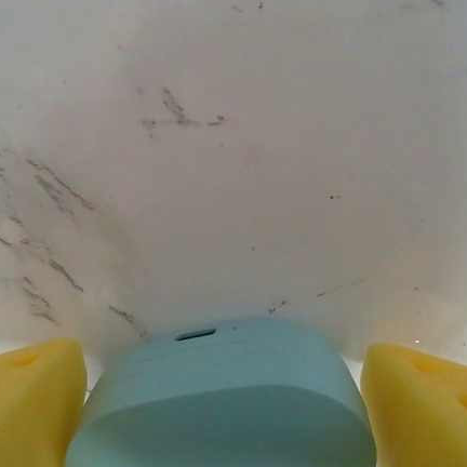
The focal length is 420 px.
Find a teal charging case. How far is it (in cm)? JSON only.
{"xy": [241, 405], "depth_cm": 7.3}
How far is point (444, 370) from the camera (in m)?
0.074
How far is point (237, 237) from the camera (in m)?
0.085
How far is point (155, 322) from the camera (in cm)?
9.4
